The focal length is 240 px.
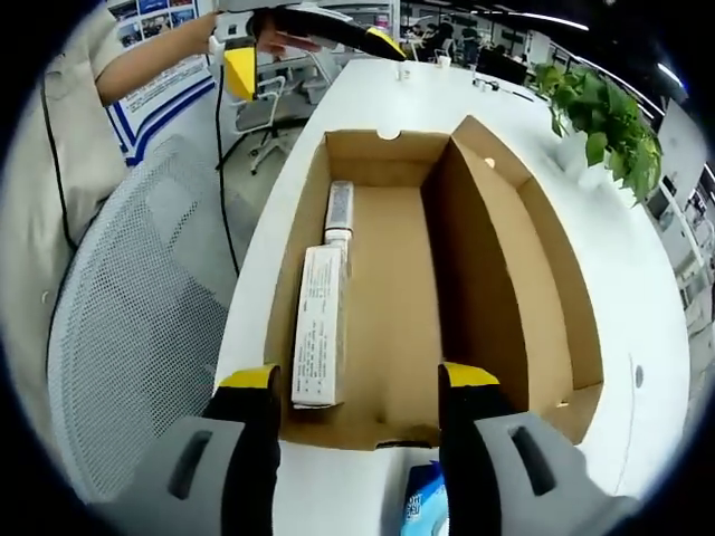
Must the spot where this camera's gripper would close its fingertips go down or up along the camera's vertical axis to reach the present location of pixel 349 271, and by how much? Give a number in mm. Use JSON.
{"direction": "up", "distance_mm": 47}

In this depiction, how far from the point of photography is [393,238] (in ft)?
0.861

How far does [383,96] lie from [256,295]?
622 millimetres

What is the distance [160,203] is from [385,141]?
26.5 cm

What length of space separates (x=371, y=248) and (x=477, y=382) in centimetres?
19.3

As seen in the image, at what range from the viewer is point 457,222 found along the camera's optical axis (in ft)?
0.734

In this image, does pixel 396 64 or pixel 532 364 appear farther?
pixel 396 64

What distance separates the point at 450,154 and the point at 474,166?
0.037 meters

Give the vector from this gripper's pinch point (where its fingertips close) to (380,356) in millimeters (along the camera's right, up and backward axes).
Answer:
(8, -26, -67)

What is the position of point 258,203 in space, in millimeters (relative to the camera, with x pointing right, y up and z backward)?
(-650, 390, -1400)

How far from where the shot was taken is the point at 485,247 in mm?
171

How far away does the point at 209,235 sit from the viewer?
0.248 meters

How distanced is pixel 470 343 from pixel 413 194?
20.5cm

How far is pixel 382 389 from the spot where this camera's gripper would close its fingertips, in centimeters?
7.3

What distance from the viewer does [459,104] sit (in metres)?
0.531

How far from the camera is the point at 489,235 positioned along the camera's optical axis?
6.48 inches

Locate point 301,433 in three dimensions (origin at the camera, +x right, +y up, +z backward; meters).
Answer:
(-0.034, -0.101, -0.110)

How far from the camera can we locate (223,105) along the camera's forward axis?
1480mm

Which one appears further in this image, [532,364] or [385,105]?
[385,105]

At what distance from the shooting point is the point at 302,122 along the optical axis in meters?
1.941

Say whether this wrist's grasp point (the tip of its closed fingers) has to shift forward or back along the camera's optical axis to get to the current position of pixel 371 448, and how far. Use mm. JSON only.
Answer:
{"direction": "back", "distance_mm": 35}

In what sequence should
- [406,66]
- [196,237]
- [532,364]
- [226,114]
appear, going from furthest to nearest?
1. [226,114]
2. [406,66]
3. [196,237]
4. [532,364]

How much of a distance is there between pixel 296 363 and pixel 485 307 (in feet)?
0.468

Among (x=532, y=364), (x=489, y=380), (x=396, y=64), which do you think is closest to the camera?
(x=489, y=380)

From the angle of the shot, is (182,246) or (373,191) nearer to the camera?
(182,246)

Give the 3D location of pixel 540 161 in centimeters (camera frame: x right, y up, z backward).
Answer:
(41.0, 23.2, -37.8)

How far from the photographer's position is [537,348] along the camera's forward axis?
118mm
